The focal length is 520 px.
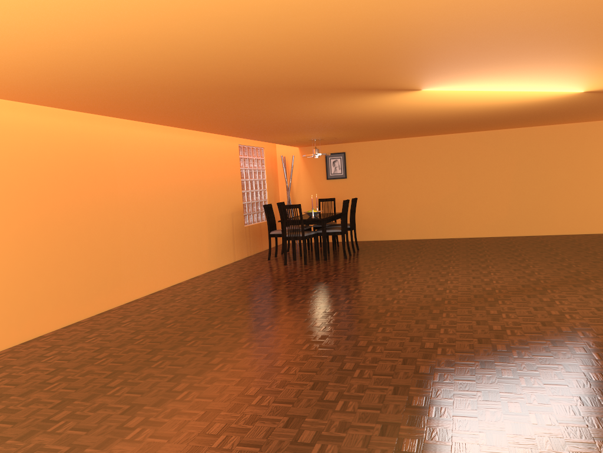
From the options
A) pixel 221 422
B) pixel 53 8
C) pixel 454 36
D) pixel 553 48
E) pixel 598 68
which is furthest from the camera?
pixel 598 68

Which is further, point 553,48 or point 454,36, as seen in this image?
point 553,48

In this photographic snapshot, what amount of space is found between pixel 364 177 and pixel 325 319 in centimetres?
533

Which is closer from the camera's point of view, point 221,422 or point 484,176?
point 221,422

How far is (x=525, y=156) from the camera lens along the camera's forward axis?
8.25m

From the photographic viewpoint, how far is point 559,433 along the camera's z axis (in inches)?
81.3

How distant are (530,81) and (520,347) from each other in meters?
2.06

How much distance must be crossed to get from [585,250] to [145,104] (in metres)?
5.54

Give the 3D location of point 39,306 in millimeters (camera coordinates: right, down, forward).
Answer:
(-2061, 627, 4102)

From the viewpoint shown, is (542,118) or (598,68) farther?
(542,118)

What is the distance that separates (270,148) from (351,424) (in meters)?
7.31

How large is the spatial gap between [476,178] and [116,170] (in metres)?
5.76

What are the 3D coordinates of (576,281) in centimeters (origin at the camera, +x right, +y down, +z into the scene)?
(252, 50, 479)

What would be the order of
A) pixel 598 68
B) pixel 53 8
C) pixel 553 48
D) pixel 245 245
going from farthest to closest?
pixel 245 245, pixel 598 68, pixel 553 48, pixel 53 8

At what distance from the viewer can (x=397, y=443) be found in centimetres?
207

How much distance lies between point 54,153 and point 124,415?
2.64 meters

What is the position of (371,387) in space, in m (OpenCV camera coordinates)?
(0.35, 0.82, 2.65)

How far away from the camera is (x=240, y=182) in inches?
311

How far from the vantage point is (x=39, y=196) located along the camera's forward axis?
4145mm

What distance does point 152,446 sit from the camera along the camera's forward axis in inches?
85.7

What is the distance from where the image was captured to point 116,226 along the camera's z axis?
5044mm

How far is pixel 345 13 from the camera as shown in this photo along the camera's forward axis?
2095 millimetres

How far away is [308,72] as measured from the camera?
3136 mm
